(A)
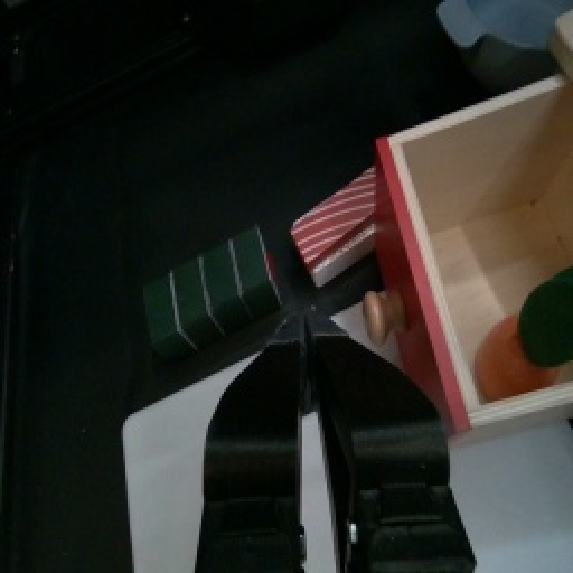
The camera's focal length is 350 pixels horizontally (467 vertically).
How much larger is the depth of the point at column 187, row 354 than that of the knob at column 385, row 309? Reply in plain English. Subtracting the depth of the knob at column 385, row 309 from that of the point at column 187, row 354 gives 75 mm.
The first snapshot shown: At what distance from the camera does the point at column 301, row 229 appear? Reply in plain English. The point at column 301, row 229 is at a depth of 250 mm.
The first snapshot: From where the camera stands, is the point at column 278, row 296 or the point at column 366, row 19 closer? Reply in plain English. Comparing the point at column 278, row 296 with the point at column 366, row 19, the nearer to the camera is the point at column 278, row 296.
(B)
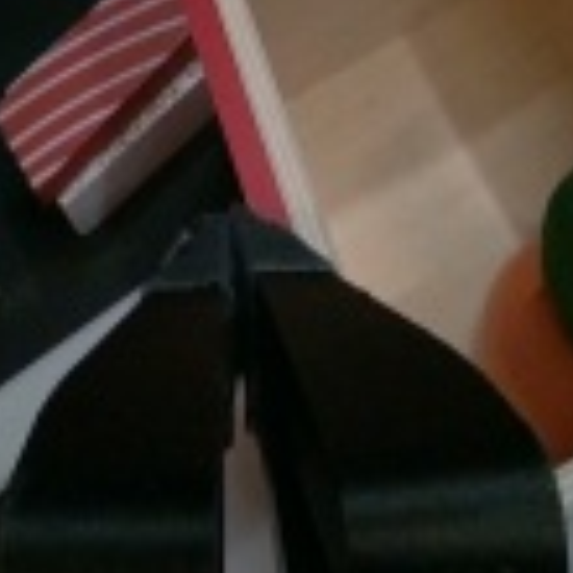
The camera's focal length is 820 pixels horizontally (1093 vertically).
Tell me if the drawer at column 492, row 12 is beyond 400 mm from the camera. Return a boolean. false
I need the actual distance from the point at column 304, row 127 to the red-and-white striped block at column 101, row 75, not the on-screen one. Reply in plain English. The Euclidean distance from the point at column 304, row 127 to the red-and-white striped block at column 101, row 75 measures 60 mm.
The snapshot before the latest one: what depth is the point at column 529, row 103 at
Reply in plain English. The camera is separated from the point at column 529, row 103 by 175 mm.
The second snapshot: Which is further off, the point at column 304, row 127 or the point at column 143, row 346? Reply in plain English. Seen from the camera, of the point at column 304, row 127 and the point at column 143, row 346 the further one is the point at column 304, row 127.
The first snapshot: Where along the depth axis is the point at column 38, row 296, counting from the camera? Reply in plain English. Judging by eye, the point at column 38, row 296 is 315 mm from the camera.
